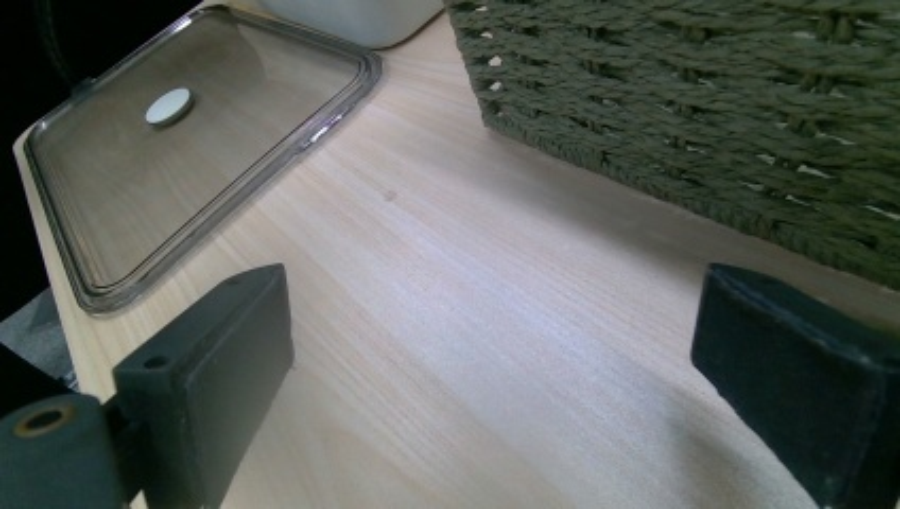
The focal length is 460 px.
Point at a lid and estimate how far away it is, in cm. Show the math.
Position in the image: (153, 151)
Edge pixels: (55, 237), (299, 26)
Size in pixels = √((299 - 55)² + (237 - 26)²) = 323 px
Actual size ≈ 20.6 cm
Distance from the camera = focal length · actual size / size in pixels = 460 · 20.6 / 323 = 29.3 cm
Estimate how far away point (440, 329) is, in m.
0.155
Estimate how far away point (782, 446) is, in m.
0.074
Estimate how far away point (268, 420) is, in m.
0.158
